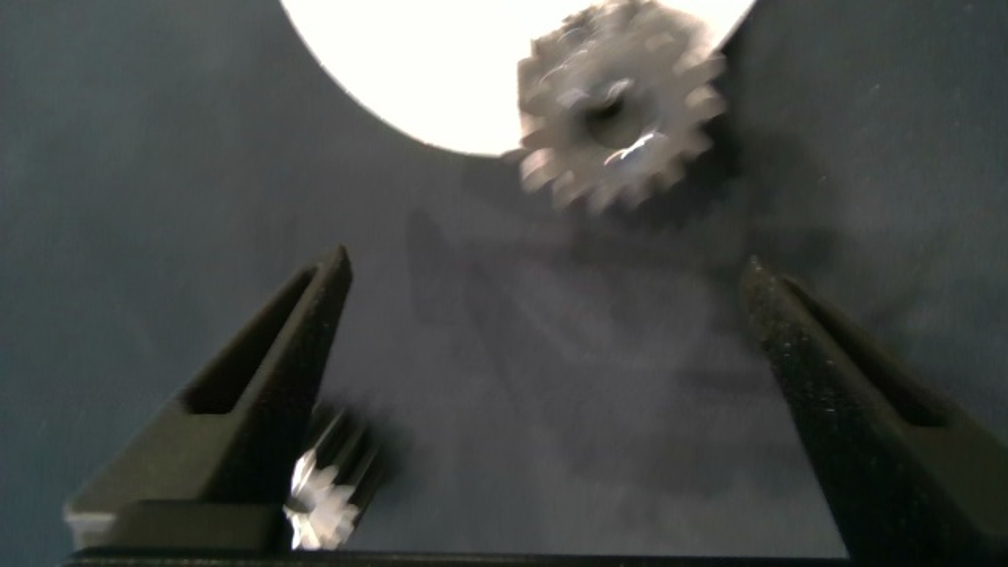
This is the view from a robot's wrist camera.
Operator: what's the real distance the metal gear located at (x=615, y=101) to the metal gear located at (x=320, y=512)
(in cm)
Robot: Around 17.3 cm.
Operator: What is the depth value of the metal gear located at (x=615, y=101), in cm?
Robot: Maybe 11.1 cm.
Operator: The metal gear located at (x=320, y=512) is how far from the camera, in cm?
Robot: 18.9 cm or so.
